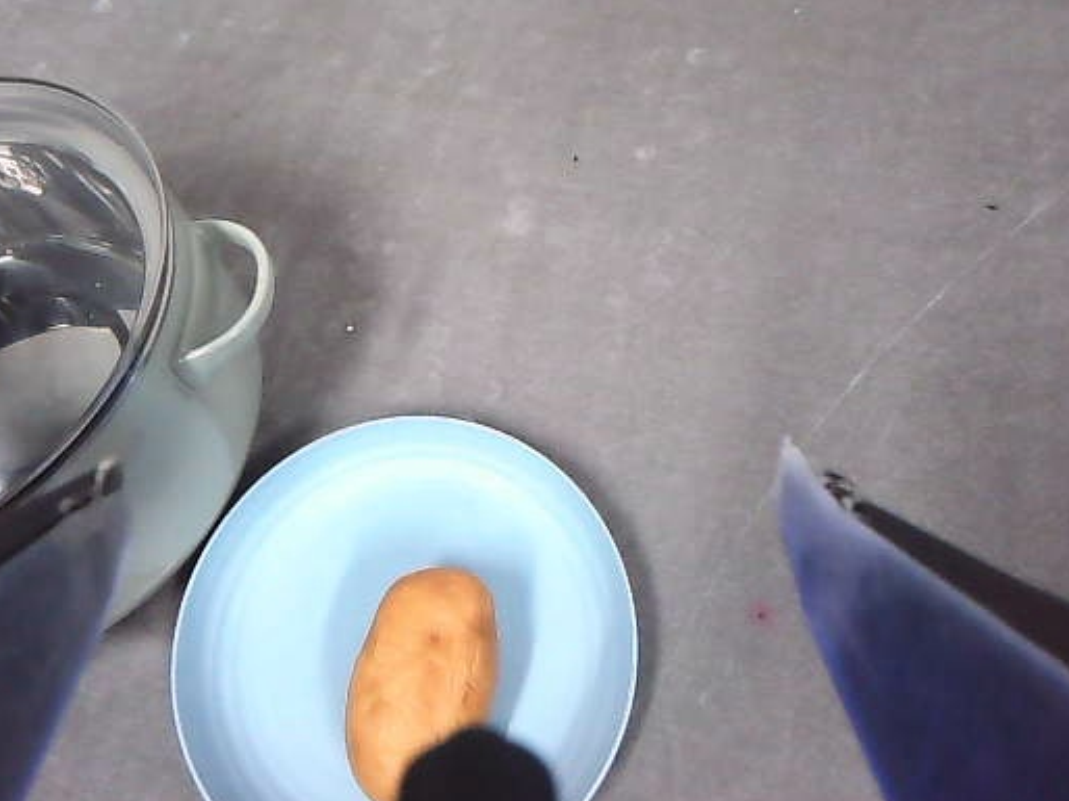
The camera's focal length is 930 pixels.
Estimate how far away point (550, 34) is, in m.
0.611
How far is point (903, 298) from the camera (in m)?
0.481
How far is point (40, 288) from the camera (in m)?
0.502
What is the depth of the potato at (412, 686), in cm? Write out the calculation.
Physical size ≈ 5.4 cm
Edge pixels: (354, 673), (490, 704)
Size in pixels = √((490 − 354)² + (704 − 673)²) = 139 px
Distance = focal length × physical size ÷ size in pixels = 930 × 5.4 ÷ 139 = 36.1 cm
